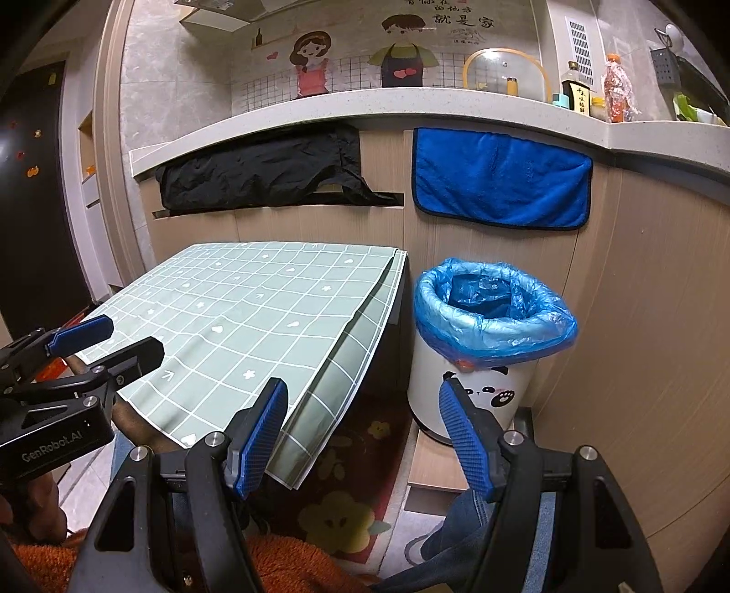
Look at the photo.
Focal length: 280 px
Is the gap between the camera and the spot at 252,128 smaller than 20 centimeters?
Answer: No
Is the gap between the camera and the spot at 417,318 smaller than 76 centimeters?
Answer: Yes
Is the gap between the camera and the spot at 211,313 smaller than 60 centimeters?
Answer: Yes
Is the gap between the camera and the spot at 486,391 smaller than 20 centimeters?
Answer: No
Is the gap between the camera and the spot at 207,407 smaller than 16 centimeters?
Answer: No
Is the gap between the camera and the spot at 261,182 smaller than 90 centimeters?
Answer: Yes
